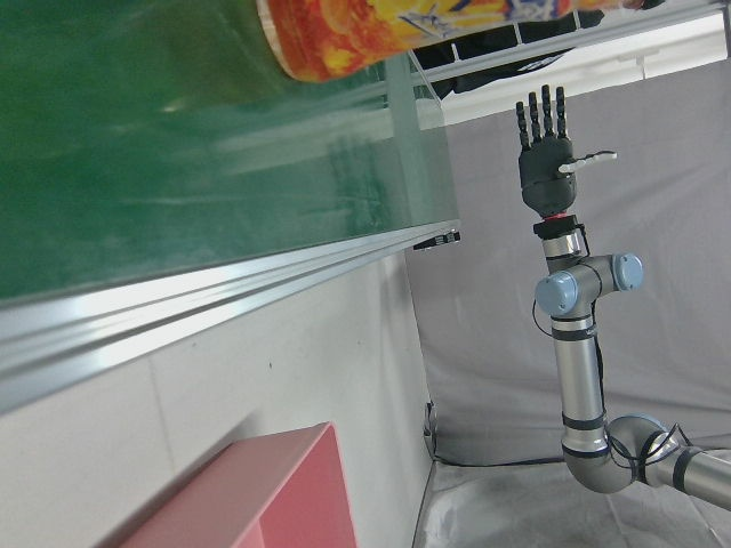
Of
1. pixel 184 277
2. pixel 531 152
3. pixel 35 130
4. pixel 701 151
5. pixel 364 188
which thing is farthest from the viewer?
pixel 701 151

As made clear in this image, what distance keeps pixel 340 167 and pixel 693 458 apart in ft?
3.377

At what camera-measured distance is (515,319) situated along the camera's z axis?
1.504 metres

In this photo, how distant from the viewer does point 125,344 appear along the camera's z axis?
0.420ft

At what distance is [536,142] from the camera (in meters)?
1.097

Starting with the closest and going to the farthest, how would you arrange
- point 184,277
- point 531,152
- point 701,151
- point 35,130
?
point 35,130
point 184,277
point 531,152
point 701,151

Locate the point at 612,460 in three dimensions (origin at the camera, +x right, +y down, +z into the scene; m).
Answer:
(0.477, 0.363, 1.022)

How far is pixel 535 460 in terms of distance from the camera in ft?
4.866

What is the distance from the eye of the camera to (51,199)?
0.367ft

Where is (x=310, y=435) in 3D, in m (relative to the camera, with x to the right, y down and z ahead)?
(-0.053, 0.151, 0.493)

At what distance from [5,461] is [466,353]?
1357mm

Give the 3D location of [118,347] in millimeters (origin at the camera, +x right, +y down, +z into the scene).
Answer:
(-59, 18, 126)

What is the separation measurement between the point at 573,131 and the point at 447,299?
57.3 centimetres

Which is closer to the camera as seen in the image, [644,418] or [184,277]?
[184,277]

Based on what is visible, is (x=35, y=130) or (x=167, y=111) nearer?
(x=35, y=130)

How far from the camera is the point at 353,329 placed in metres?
0.968

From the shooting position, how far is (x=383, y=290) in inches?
48.83

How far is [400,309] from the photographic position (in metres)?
1.391

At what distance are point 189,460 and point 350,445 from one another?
17.14 inches

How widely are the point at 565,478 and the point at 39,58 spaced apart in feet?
4.948

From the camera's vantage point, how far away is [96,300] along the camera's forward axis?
0.396 feet

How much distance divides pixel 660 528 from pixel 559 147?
2.761ft

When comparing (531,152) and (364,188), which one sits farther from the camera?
(531,152)
